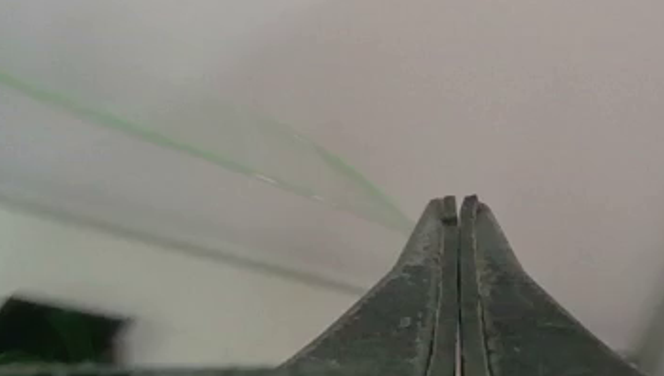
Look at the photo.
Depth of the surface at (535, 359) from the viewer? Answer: 0.078 metres
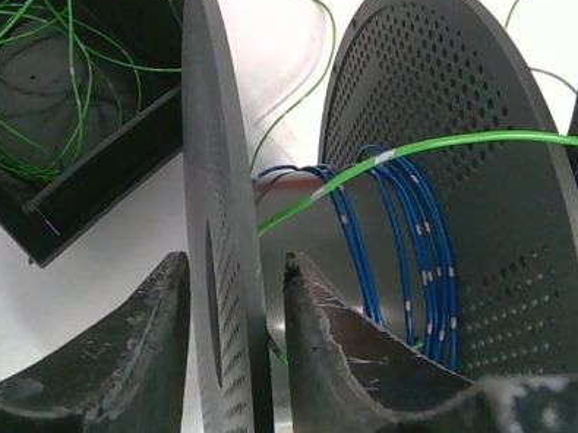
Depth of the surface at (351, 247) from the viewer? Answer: 0.187 metres
